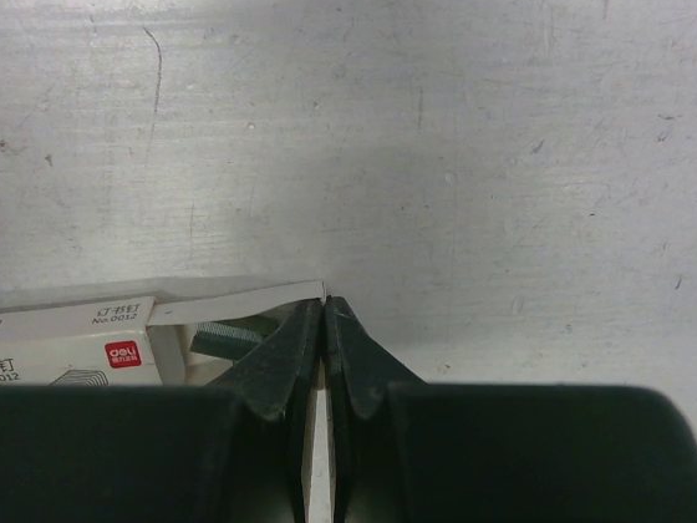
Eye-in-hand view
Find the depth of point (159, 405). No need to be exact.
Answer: about 0.03 m
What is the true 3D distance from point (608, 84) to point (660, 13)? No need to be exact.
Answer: about 0.02 m
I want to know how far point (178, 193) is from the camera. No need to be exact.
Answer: about 0.13 m
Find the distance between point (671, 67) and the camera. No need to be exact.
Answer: about 0.13 m
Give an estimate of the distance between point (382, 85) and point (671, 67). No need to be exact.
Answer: about 0.08 m
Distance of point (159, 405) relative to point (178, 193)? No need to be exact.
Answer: about 0.11 m
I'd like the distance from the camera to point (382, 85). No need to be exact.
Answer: about 0.13 m
